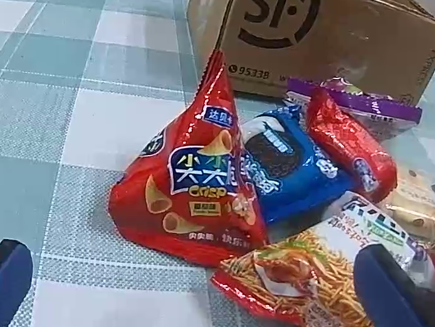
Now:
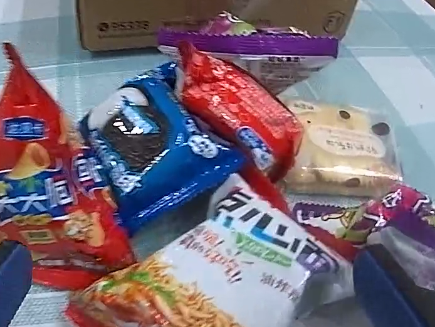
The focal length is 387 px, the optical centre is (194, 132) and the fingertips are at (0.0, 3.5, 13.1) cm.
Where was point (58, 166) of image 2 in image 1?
[233, 154]
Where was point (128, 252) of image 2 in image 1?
[264, 238]
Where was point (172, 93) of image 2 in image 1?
[301, 126]
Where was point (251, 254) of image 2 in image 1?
[377, 235]
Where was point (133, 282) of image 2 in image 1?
[292, 248]
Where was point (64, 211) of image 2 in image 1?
[234, 190]
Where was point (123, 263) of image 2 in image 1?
[265, 244]
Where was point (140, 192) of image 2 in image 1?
[276, 194]
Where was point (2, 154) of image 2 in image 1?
[197, 132]
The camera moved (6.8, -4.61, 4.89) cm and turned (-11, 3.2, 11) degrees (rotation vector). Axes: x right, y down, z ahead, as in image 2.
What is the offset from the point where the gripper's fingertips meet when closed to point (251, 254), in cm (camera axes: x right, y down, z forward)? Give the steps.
Match in image 1: (377, 235)
Lens distortion: noticeable, but triangulation still works here
With the camera's turn undone = (377, 235) rotated by (11, -3.2, -11) degrees = (356, 125)
Parallax in y = 125 - 254 = -129 px
Pixels from centre = 125 - 132 = -7 px
Depth = (focal length * move down - pixels from centre * move ahead) / parallax = (387 * (-4.61) - (-7) * 4.89) / (-129) = (-1784.07 - (-34.23)) / (-129) = -1749.84 / (-129) = 13.6 cm
Right of the camera: about 2.1 cm
Down from the camera: about 4.5 cm
From the fingertips = (right, down, depth) - fingertips = (2.1, 4.5, 13.6) - (0.0, 3.5, 13.1) = (2.1, 1.0, 0.5) cm
Between the fingers? maybe
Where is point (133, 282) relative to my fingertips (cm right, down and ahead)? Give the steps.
Match in image 1: (292, 248)
Lens distortion: too large to triangulate
Depth: about 13.9 cm
Right of the camera: about -2.4 cm
Down from the camera: about 5.7 cm
From the fingertips = (right, down, depth) - fingertips = (-2.4, 5.7, 13.9) - (0.0, 3.5, 13.1) = (-2.4, 2.2, 0.8) cm
Between the fingers? no
